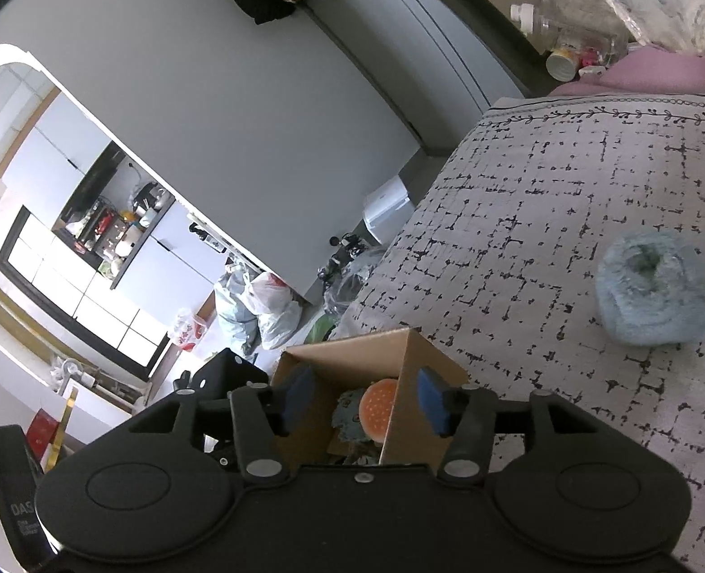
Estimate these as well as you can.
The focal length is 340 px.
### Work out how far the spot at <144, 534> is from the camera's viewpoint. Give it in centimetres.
3.3 cm

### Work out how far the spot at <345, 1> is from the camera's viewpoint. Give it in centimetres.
92.4 cm

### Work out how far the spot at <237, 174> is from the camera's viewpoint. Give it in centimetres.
114.0 cm

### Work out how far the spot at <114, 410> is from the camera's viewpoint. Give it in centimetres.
209.8 cm

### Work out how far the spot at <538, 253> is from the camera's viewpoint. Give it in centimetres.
28.0 cm

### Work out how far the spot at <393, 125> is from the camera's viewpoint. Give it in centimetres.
140.2 cm

